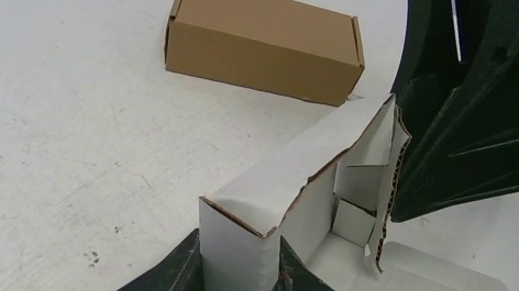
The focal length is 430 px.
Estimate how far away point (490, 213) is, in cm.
39.4
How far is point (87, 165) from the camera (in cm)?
32.0
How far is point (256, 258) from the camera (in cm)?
10.6
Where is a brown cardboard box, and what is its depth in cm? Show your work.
Location: (235, 34)
Edge pixels: (170, 19), (362, 70)
Apparent span = sqrt((362 - 170)^2 + (70 - 19)^2) = 199 px
Real span: about 17.8 cm
Distance from the camera = focal length * real span / apparent span = 430 * 17.8 / 199 = 38.5 cm
